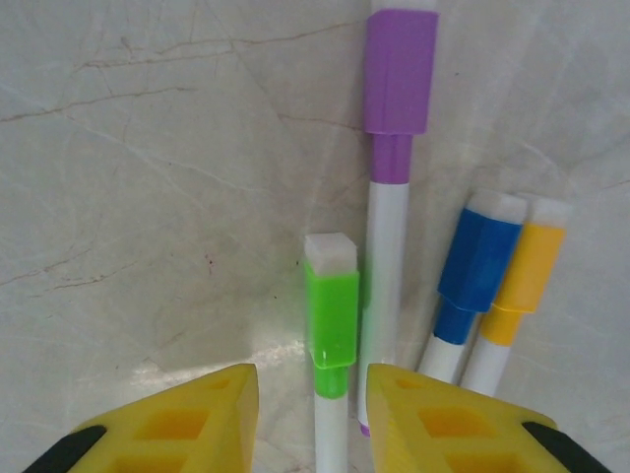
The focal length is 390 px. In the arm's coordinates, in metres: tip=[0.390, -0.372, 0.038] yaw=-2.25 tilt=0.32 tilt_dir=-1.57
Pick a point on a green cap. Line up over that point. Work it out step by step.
Green cap: at (331, 319)
Going straight down, the gripper lands at: (305, 367)
Error right in the picture ≈ 0.005 m
Error up in the picture ≈ 0.017 m
Picture right, in the arm's axes = (cos(yaw), sin(yaw)) = (cos(-2.25), sin(-2.25)) = (-0.628, -0.778)
Picture up, in the arm's axes = (-sin(yaw), cos(yaw)) = (0.778, -0.628)
Move = error right × picture right + error up × picture up = 0.005 × (-0.628, -0.778) + 0.017 × (0.778, -0.628) = (0.010, -0.015) m
Goal = tip + move = (0.390, -0.372) + (0.010, -0.015) = (0.400, -0.387) m
Distance to move = √(0.010² + (-0.015)²) = 0.018 m
Lined up before moving (within 0.02 m)? 0.018 < 0.02, so yes
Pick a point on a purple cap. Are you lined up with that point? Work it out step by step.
Purple cap: at (399, 70)
Going straight down, the gripper lands at: (305, 367)
Error right in the picture ≈ 0.018 m
Error up in the picture ≈ 0.071 m
Picture right, in the arm's axes = (cos(yaw), sin(yaw)) = (cos(-2.25), sin(-2.25)) = (-0.628, -0.778)
Picture up, in the arm's axes = (-sin(yaw), cos(yaw)) = (0.778, -0.628)
Move = error right × picture right + error up × picture up = 0.018 × (-0.628, -0.778) + 0.071 × (0.778, -0.628) = (0.044, -0.059) m
Goal = tip + move = (0.390, -0.372) + (0.044, -0.059) = (0.434, -0.431) m
Distance to move = √(0.044² + (-0.059)²) = 0.074 m
Lined up (within 0.02 m)? 0.074 ≥ 0.02, so no
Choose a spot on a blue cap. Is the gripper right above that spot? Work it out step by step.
Blue cap: at (479, 262)
Going straight down, the gripper lands at: (305, 367)
Error right in the picture ≈ 0.042 m
Error up in the picture ≈ 0.028 m
Picture right, in the arm's axes = (cos(yaw), sin(yaw)) = (cos(-2.25), sin(-2.25)) = (-0.628, -0.778)
Picture up, in the arm's axes = (-sin(yaw), cos(yaw)) = (0.778, -0.628)
Move = error right × picture right + error up × picture up = 0.042 × (-0.628, -0.778) + 0.028 × (0.778, -0.628) = (-0.005, -0.050) m
Goal = tip + move = (0.390, -0.372) + (-0.005, -0.050) = (0.385, -0.422) m
Distance to move = √((-0.005)² + (-0.050)²) = 0.050 m
Lined up (within 0.02 m)? 0.050 ≥ 0.02, so no
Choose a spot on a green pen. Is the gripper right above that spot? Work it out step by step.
Green pen: at (331, 443)
Going straight down, the gripper lands at: (305, 367)
Error right in the picture ≈ 0.007 m
Error up in the picture ≈ -0.026 m
Picture right, in the arm's axes = (cos(yaw), sin(yaw)) = (cos(-2.25), sin(-2.25)) = (-0.628, -0.778)
Picture up, in the arm's axes = (-sin(yaw), cos(yaw)) = (0.778, -0.628)
Move = error right × picture right + error up × picture up = 0.007 × (-0.628, -0.778) + (-0.026) × (0.778, -0.628) = (-0.025, 0.011) m
Goal = tip + move = (0.390, -0.372) + (-0.025, 0.011) = (0.365, -0.361) m
Distance to move = √((-0.025)² + 0.011²) = 0.027 m
Lined up (within 0.02 m)? 0.027 ≥ 0.02, so no
